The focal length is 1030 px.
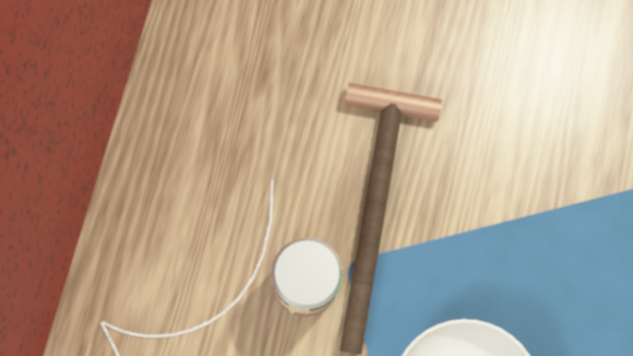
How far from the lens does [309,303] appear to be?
1056mm

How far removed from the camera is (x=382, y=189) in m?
1.169

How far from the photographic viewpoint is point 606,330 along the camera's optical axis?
1.166 meters

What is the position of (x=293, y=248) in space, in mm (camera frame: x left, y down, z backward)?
(24, 73, -1067)

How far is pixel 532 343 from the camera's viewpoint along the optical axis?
1.161 metres

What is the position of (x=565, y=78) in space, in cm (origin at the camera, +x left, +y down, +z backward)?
(-29.6, -11.8, -122.7)

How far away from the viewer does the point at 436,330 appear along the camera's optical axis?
111.8 centimetres

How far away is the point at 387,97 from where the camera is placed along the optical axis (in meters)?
1.190

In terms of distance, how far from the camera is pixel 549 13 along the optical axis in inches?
48.95

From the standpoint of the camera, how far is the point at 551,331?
3.819ft

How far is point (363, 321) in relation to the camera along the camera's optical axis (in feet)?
3.743
